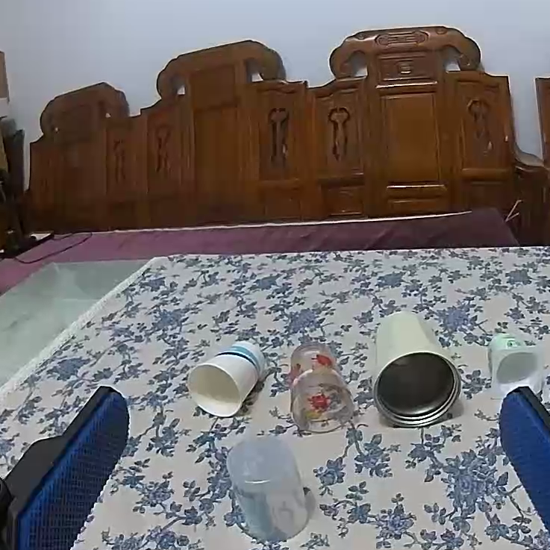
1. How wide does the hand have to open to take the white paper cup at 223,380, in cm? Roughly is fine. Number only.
6
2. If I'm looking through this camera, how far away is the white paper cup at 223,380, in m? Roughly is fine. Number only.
0.49
